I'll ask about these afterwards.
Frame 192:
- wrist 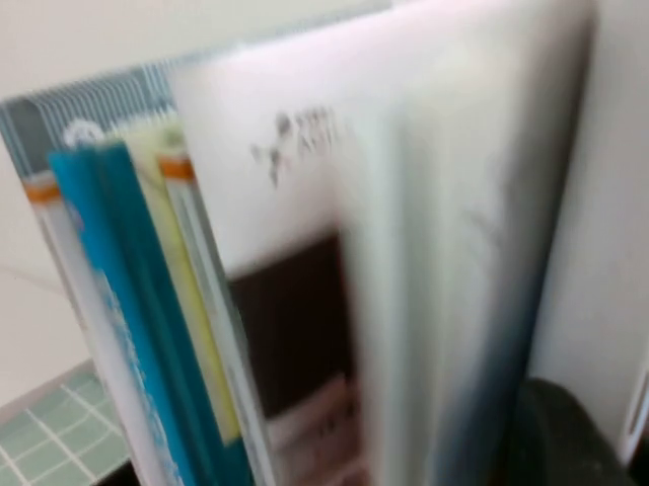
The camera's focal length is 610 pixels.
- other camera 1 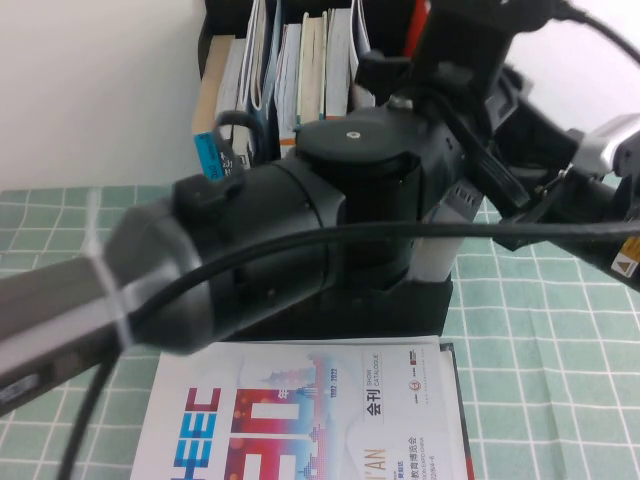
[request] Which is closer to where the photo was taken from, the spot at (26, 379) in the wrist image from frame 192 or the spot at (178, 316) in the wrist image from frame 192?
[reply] the spot at (178, 316) in the wrist image from frame 192
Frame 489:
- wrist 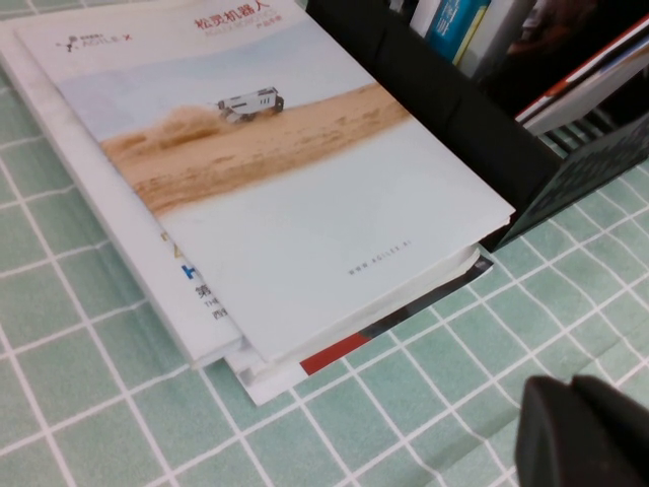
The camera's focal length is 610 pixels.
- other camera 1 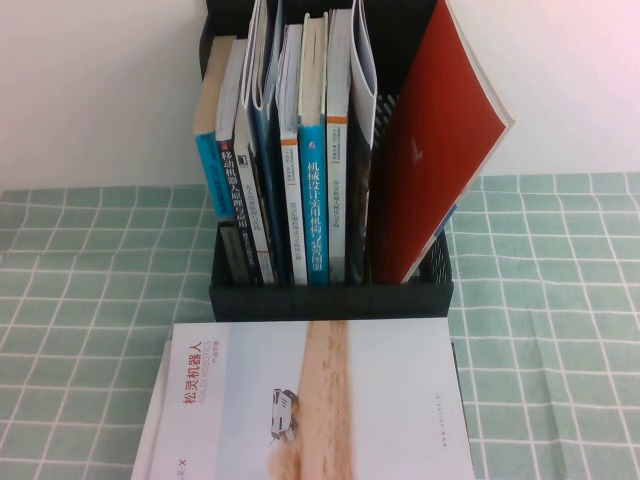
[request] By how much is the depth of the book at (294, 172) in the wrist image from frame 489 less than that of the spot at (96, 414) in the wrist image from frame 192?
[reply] 19 cm
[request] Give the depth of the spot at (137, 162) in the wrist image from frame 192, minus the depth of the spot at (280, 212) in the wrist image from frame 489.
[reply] -18 cm
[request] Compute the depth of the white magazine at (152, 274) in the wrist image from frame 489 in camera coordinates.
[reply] 32 cm
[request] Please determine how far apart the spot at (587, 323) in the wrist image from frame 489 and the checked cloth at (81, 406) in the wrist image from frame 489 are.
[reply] 34 cm
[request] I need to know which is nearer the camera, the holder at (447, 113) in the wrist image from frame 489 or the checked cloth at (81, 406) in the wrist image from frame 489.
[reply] the checked cloth
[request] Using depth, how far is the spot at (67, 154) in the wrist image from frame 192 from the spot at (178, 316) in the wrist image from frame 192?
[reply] 7 cm
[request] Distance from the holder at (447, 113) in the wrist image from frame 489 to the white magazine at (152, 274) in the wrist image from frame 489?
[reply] 25 cm
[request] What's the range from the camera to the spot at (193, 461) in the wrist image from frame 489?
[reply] 31 cm
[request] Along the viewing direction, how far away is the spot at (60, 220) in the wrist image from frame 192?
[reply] 20 cm
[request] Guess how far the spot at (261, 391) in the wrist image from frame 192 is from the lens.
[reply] 20 cm
